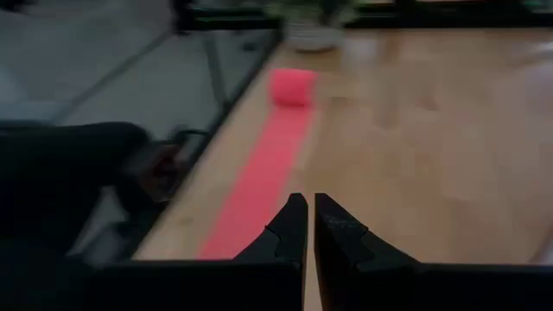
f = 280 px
In the real scene, the small roll at (294,88) and the spot at pixel (323,199) are separated by 10 inches, point to point.
The estimated distance from the spot at pixel (515,66) to the spot at pixel (240,90) is 15 inches.
Given the spot at pixel (323,199) and the small roll at (294,88), the farther one from the lens is the small roll at (294,88).
